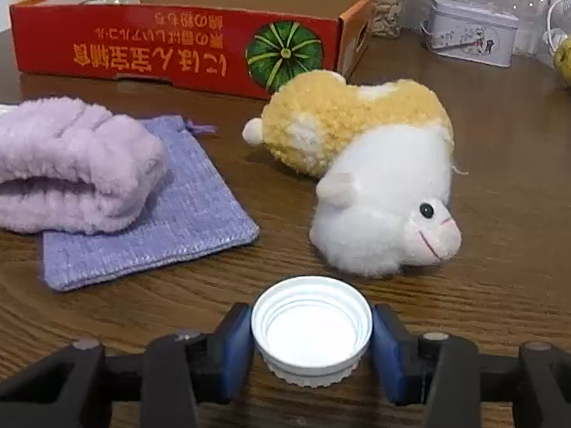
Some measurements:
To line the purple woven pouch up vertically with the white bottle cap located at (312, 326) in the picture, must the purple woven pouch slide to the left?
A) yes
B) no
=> B
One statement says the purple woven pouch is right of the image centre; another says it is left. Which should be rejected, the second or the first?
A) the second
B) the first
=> B
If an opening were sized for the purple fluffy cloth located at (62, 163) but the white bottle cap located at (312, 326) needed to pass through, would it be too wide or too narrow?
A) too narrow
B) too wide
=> B
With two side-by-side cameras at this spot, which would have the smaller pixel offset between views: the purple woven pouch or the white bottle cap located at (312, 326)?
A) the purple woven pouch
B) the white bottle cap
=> A
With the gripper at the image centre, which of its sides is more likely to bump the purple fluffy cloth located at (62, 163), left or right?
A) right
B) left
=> B
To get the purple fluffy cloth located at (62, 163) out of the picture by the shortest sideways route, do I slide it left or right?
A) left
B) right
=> A
